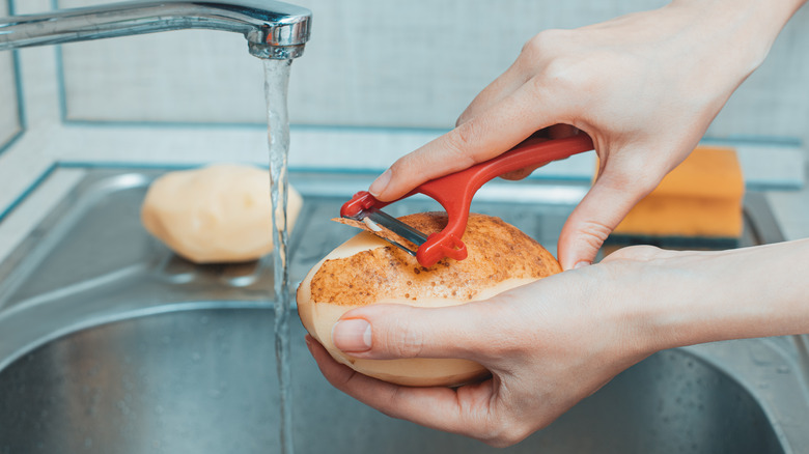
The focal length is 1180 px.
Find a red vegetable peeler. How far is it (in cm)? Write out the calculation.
Position in the image: (458, 197)
Opposite edges: (373, 230), (587, 137)
Apparent span = sqrt((587 - 373)^2 + (230 - 137)^2) = 233 px
Physical span: about 9.8 cm
Depth = focal length * physical span / apparent span = 1180 * 9.8 / 233 = 49.6 cm
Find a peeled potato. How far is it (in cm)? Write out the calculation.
Position in the image: (418, 287)
Opposite edges: (302, 320), (549, 254)
Apparent span = sqrt((549 - 302)^2 + (320 - 254)^2) = 256 px
Physical span: about 10.3 cm
Depth = focal length * physical span / apparent span = 1180 * 10.3 / 256 = 47.5 cm
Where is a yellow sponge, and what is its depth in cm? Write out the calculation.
Position in the image: (692, 201)
Opposite edges: (613, 238), (741, 175)
Apparent span = sqrt((741 - 613)^2 + (238 - 175)^2) = 143 px
Physical span: about 8.0 cm
Depth = focal length * physical span / apparent span = 1180 * 8.0 / 143 = 66.0 cm
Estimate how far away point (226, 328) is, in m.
0.628
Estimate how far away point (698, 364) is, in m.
0.590
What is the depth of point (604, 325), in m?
0.454
